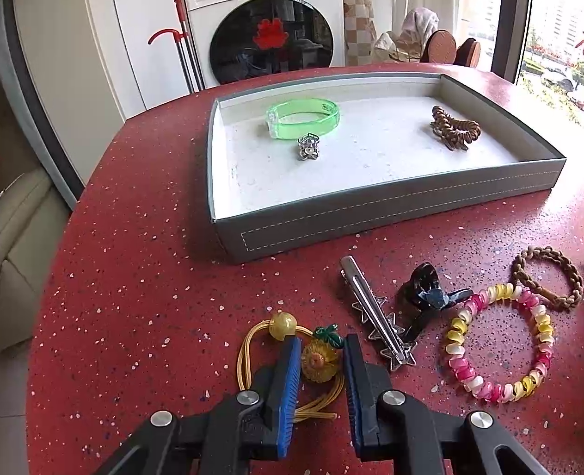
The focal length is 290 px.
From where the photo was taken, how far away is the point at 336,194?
0.144 meters

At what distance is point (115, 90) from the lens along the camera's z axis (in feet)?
2.279

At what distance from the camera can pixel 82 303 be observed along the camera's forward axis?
17.1 cm

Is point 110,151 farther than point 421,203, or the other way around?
point 110,151

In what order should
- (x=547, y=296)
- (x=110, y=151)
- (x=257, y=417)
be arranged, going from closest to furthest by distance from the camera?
(x=257, y=417), (x=547, y=296), (x=110, y=151)

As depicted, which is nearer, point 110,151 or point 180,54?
point 110,151

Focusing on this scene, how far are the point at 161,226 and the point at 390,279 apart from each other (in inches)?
6.71

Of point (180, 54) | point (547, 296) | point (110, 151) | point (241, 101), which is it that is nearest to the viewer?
point (547, 296)

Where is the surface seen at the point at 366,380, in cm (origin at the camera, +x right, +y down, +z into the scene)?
(2.3, 4.5, 7.9)

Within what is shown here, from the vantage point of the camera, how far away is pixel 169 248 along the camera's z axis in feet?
0.623

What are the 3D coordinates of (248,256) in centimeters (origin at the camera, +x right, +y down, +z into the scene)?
(-2.5, 1.1, 16.5)

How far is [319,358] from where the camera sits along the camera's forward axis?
112mm

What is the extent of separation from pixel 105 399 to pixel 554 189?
39.3 cm

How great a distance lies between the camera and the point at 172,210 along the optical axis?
0.715 feet

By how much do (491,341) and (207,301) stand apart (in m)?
0.157

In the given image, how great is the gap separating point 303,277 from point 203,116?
11.76 inches

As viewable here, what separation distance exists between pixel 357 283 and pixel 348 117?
204 mm

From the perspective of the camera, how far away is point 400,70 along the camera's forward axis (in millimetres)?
418

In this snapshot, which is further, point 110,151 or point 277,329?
point 110,151

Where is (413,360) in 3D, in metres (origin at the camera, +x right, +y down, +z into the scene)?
(0.055, 0.055, 0.112)

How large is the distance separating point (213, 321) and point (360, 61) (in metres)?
1.366

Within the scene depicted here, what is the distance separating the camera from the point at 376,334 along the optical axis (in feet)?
0.411

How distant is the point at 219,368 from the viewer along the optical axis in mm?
128
